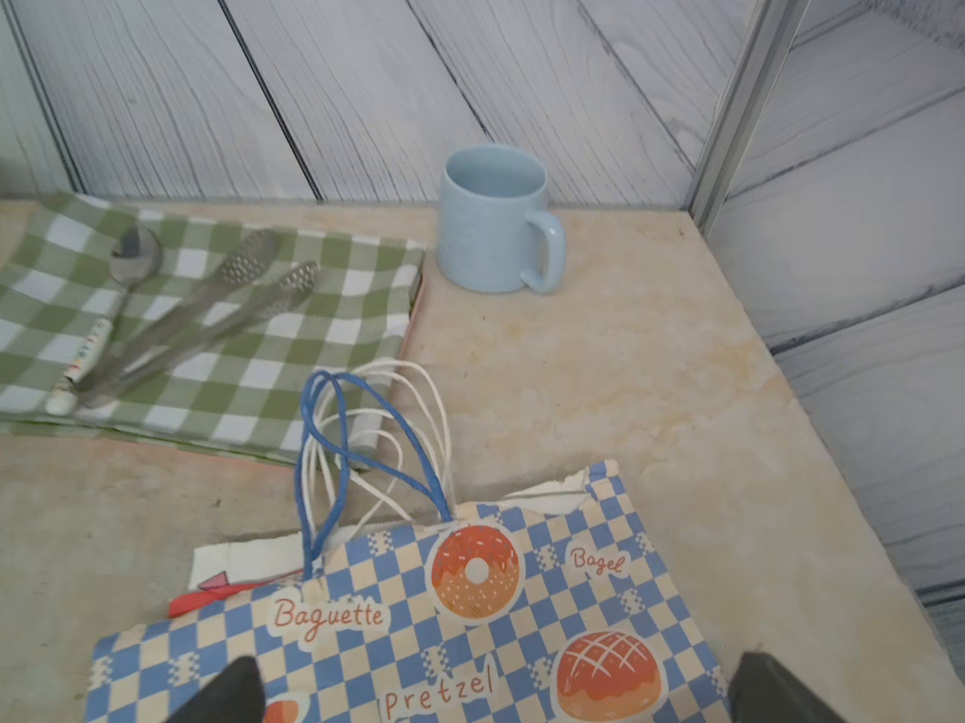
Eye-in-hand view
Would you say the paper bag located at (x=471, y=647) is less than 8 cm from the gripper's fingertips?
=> No.
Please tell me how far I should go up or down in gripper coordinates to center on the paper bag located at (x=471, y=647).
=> Down 12.8 cm.
